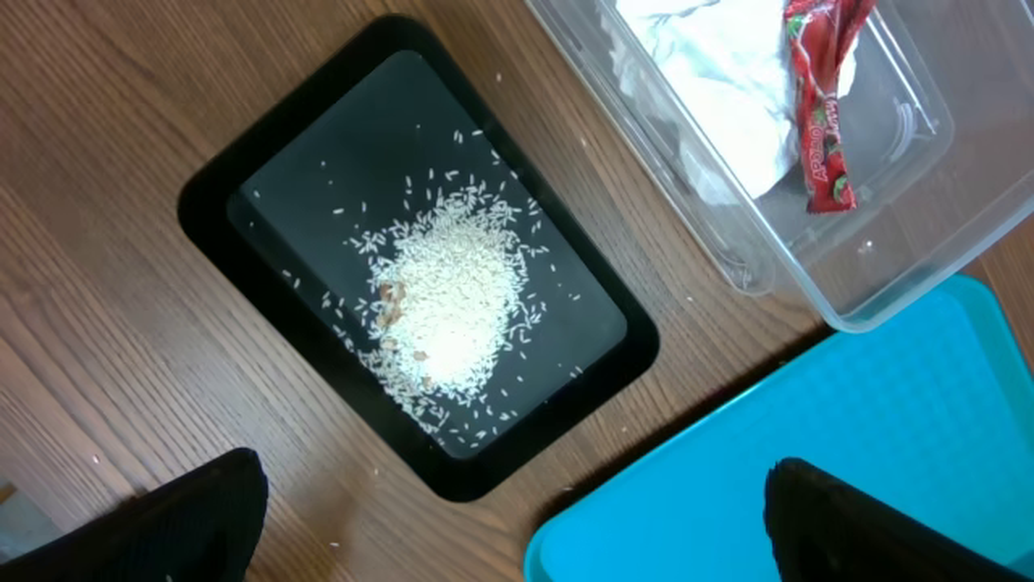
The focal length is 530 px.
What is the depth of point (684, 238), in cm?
37.4
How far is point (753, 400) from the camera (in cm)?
40.3
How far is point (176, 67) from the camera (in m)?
0.33
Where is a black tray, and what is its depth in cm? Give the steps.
Position in the image: (346, 144)
Edge pixels: (282, 102), (563, 430)
Size in pixels = √((563 − 282)² + (430 − 102)²) = 432 px
True size ≈ 29.5 cm
Distance = focal length × true size / size in pixels = 530 × 29.5 / 432 = 36.2 cm
